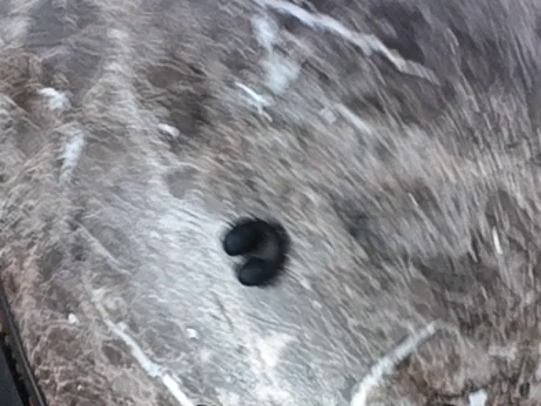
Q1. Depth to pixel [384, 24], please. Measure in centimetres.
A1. 19.4 cm

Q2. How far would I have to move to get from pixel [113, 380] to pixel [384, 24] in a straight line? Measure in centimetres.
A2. 20.2 cm

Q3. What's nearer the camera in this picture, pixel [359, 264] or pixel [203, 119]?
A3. pixel [359, 264]

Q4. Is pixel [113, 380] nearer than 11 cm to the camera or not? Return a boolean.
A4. false

